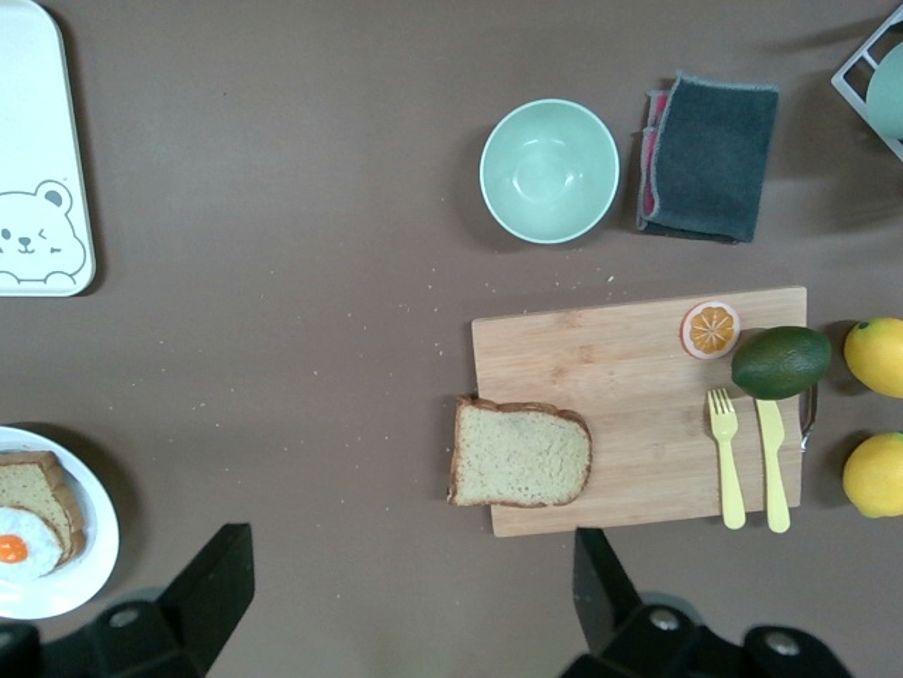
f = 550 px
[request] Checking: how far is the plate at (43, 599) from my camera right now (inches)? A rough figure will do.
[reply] 24 in
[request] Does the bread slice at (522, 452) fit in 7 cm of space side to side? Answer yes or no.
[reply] No
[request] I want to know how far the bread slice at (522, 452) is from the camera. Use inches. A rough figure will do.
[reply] 22 in
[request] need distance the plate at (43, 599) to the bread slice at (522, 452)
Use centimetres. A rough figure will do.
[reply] 56 cm
